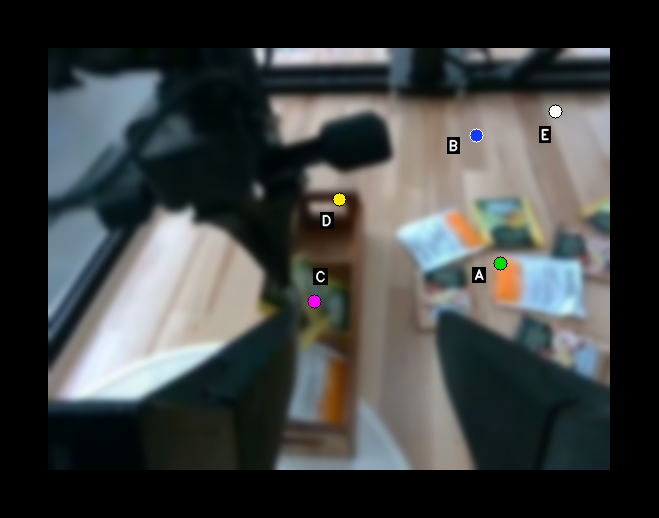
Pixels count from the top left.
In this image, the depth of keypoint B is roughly fifty-four centimetres.
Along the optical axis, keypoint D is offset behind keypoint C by eight centimetres.
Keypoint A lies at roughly thirty-nine centimetres from the camera.
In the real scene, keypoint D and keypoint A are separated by eighteen centimetres, point to point.
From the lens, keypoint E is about fifty-six centimetres away.
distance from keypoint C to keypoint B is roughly thirty-eight centimetres
